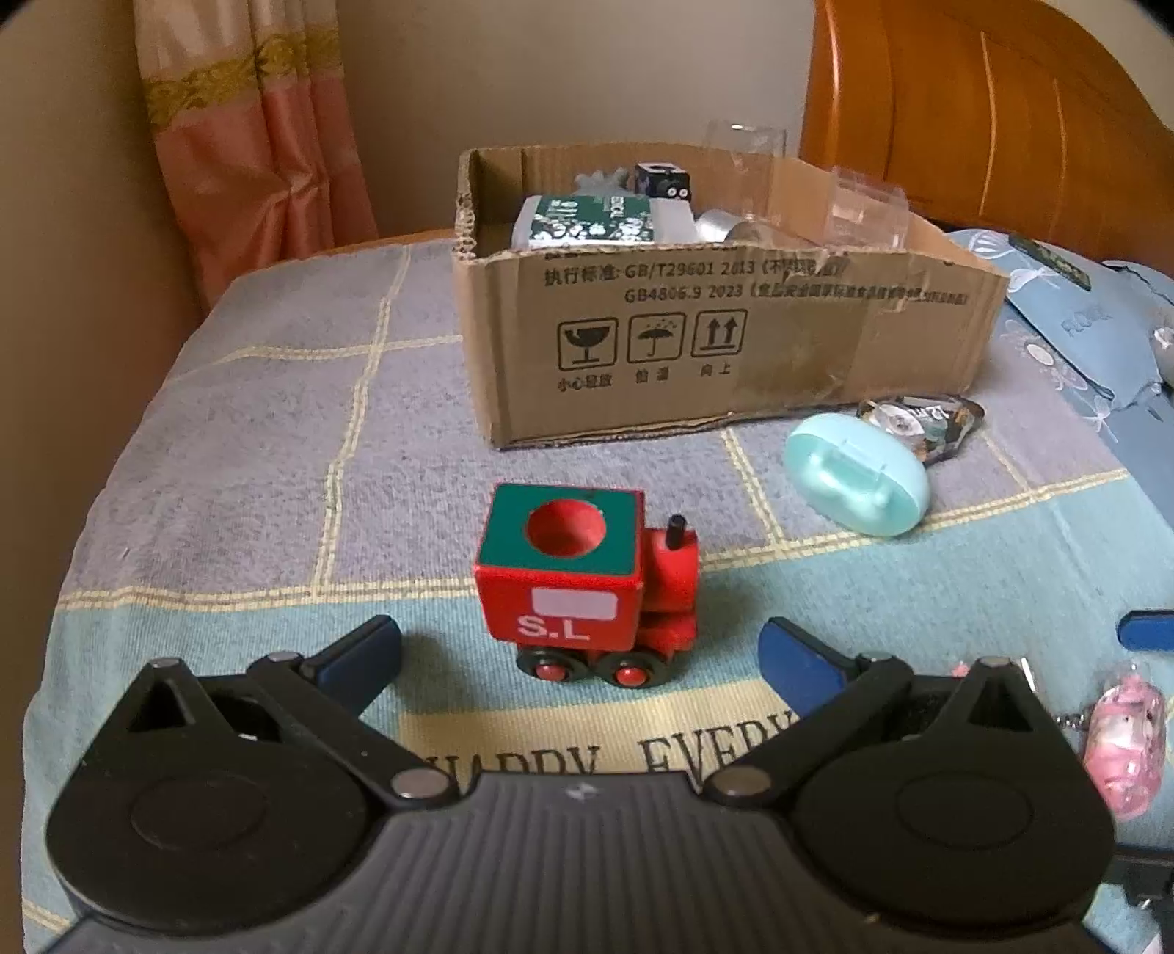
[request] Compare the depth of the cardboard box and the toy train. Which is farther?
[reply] The cardboard box.
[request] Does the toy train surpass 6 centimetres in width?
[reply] No.
